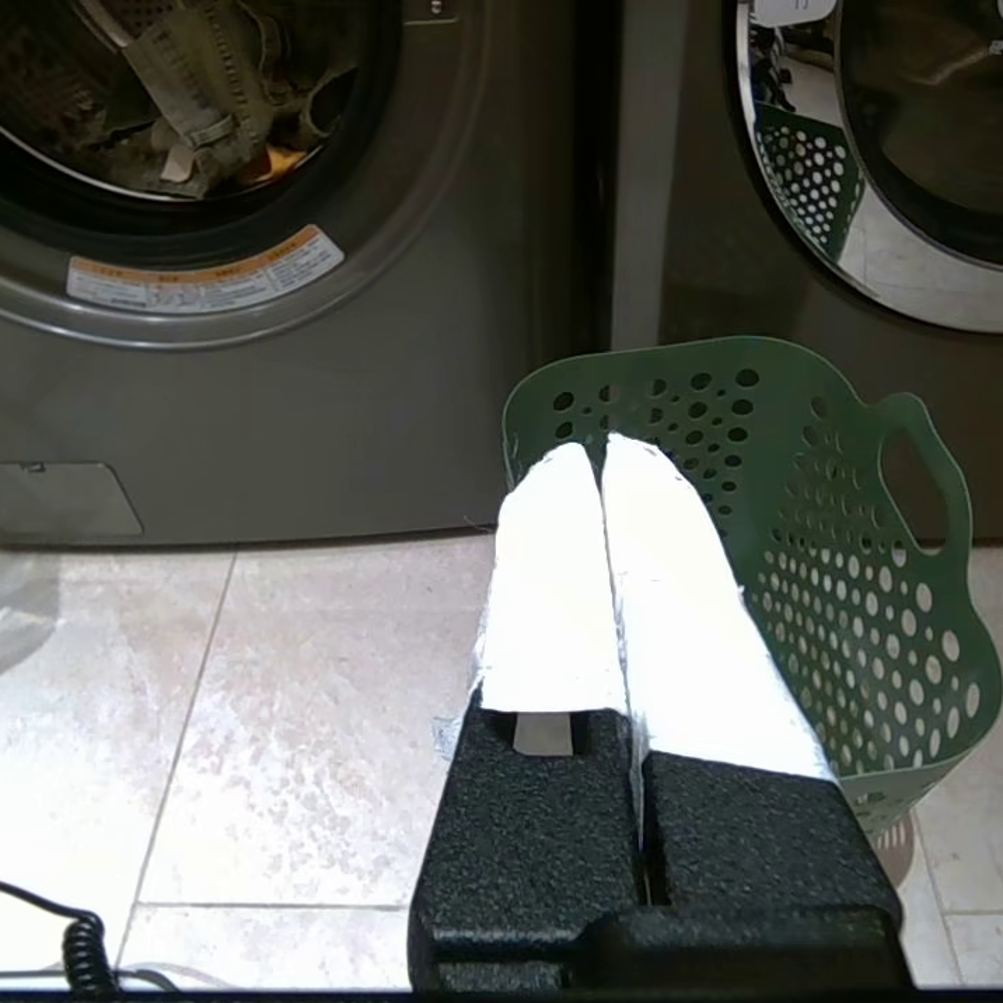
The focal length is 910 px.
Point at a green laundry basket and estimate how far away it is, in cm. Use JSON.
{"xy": [765, 429], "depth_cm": 80.8}
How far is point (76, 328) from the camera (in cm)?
79.9
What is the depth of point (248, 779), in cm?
83.7
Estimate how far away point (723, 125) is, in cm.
66.9
